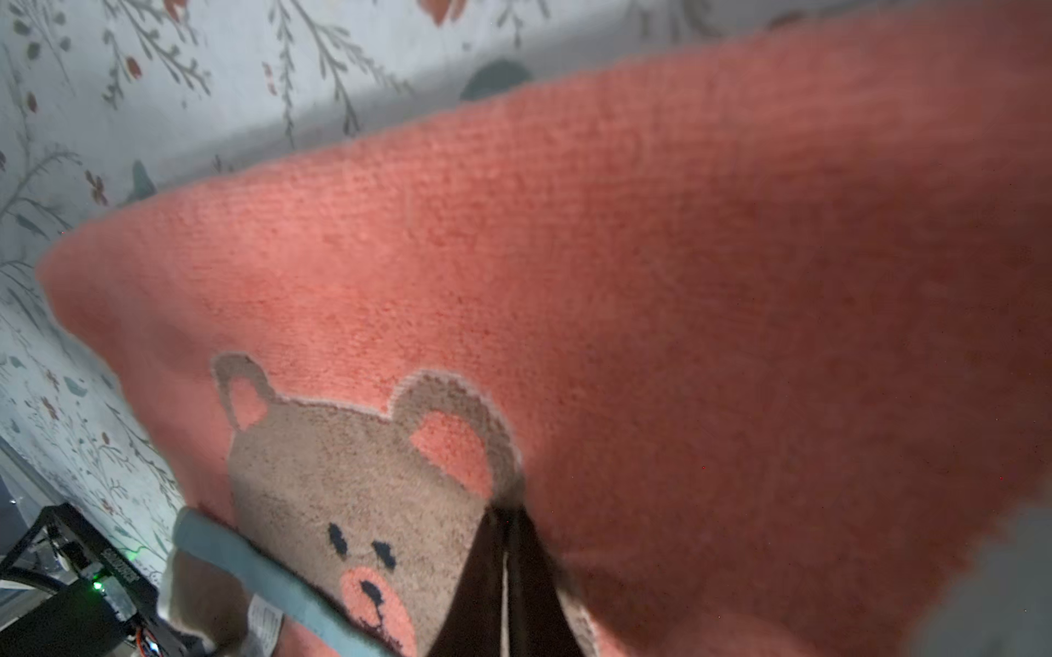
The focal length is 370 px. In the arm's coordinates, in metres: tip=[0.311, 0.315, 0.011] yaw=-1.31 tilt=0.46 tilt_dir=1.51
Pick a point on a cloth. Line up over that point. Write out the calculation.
Cloth: at (718, 256)
Where the gripper would land: (503, 530)
Error right in the picture ~ 0.037 m
Error up in the picture ~ 0.070 m
Picture right, in the arm's axes = (cos(yaw), sin(yaw)) = (cos(-1.31), sin(-1.31)) = (0.258, -0.966)
Picture up, in the arm's axes = (-sin(yaw), cos(yaw)) = (0.966, 0.258)
Move = error right * picture right + error up * picture up = 0.037 * (0.258, -0.966) + 0.070 * (0.966, 0.258) = (0.077, -0.018) m
Target = tip + move = (0.311, 0.315) + (0.077, -0.018) = (0.388, 0.297) m
Distance to move = sqrt(0.077**2 + (-0.018)**2) = 0.079 m
Lined up before the move (within 0.02 m)? 0.079 >= 0.02, so no
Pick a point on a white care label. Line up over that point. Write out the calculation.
White care label: at (264, 614)
Where the gripper would land: (503, 530)
Error right in the picture ~ -0.114 m
Error up in the picture ~ -0.089 m
Picture right, in the arm's axes = (cos(yaw), sin(yaw)) = (cos(-1.31), sin(-1.31)) = (0.258, -0.966)
Picture up, in the arm's axes = (-sin(yaw), cos(yaw)) = (0.966, 0.258)
Move = error right * picture right + error up * picture up = -0.114 * (0.258, -0.966) + (-0.089) * (0.966, 0.258) = (-0.115, 0.087) m
Target = tip + move = (0.311, 0.315) + (-0.115, 0.087) = (0.196, 0.402) m
Distance to move = sqrt((-0.115)**2 + 0.087**2) = 0.144 m
Lined up before the move (within 0.02 m)? 0.144 >= 0.02, so no
